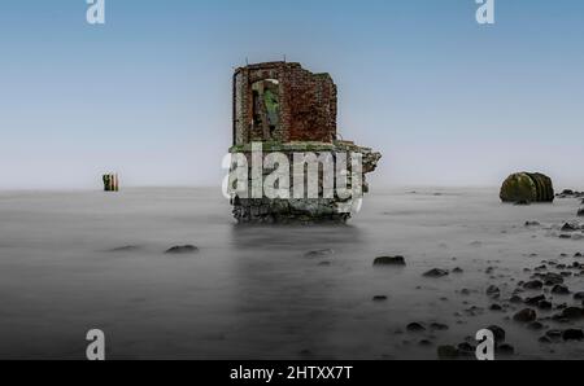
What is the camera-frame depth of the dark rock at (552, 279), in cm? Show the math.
Edges: (543, 280), (562, 276)
Physical size parallel to the image plane ≈ 30.1 cm
Size in pixels = √((562 - 543)² + (280 - 276)²) = 19 px
Focal length ≈ 490 px
Depth = focal length × physical size / size in pixels = 490 × 30.1 / 19 = 776.3 cm
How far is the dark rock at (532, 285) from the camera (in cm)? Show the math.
Edges: (523, 284), (543, 284)
Physical size parallel to the image plane ≈ 29.0 cm
Size in pixels = 543 - 523 = 20 px
Depth = focal length × physical size / size in pixels = 490 × 29.0 / 20 = 710.5 cm
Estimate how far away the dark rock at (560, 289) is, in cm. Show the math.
Edges: (550, 291), (569, 291)
Physical size parallel to the image plane ≈ 25.9 cm
Size in pixels = 569 - 550 = 19 px
Depth = focal length × physical size / size in pixels = 490 × 25.9 / 19 = 667.9 cm
